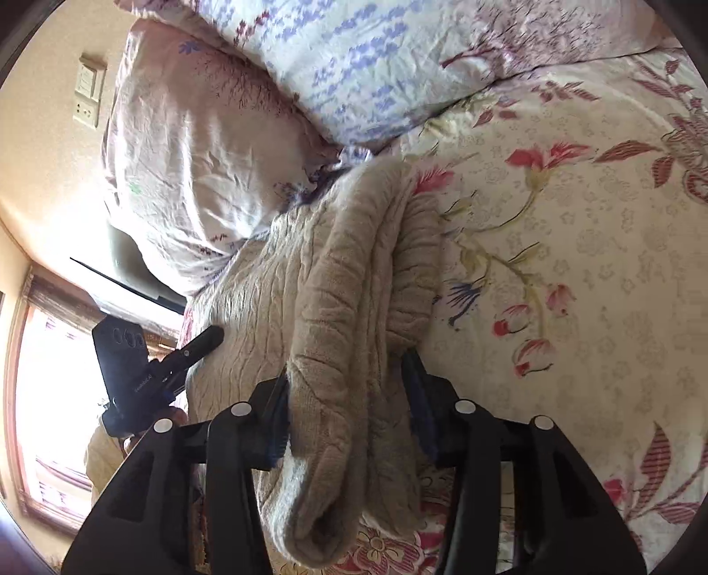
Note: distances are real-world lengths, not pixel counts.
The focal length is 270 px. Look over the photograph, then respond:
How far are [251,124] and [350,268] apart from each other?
191mm

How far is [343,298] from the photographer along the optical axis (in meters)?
0.106

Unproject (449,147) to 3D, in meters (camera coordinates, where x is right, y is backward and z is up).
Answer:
(0.067, -0.164, 0.097)

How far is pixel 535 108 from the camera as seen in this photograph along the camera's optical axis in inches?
4.65

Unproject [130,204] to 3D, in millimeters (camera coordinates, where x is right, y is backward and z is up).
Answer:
(-314, -276, 117)

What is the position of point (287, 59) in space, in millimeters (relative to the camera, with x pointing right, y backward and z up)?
(-51, -151, 176)

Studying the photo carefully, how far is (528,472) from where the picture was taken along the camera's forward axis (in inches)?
2.01

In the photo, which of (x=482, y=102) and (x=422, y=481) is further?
(x=482, y=102)

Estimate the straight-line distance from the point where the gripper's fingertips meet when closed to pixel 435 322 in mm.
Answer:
44

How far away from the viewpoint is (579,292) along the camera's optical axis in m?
0.082

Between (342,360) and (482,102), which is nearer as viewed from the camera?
(342,360)

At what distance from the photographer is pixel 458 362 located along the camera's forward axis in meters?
0.113

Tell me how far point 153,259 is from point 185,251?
0.101 meters

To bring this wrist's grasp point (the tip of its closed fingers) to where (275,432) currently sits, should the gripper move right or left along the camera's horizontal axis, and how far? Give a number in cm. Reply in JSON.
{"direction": "left", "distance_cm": 2.6}

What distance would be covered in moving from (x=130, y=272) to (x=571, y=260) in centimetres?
111.3

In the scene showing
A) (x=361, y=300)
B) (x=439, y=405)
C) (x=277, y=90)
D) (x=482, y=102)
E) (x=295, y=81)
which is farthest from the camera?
(x=277, y=90)

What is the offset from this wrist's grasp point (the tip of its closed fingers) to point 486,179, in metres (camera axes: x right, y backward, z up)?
(0.075, -0.006, 0.098)

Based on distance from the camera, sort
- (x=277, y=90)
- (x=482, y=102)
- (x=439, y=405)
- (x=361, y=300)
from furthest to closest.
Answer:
(x=277, y=90) > (x=482, y=102) > (x=361, y=300) > (x=439, y=405)

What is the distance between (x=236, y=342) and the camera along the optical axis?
16.8cm

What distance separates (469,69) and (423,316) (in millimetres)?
174

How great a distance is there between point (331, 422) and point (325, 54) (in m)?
0.221

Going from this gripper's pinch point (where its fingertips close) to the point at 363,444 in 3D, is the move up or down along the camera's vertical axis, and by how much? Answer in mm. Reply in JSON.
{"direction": "down", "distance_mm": 22}

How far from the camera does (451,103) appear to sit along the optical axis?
0.169 meters

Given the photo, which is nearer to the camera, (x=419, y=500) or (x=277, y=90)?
(x=419, y=500)

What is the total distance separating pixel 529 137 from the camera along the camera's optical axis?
119 mm

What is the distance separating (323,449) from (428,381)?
0.043 metres

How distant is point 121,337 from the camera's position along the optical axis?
0.203 metres
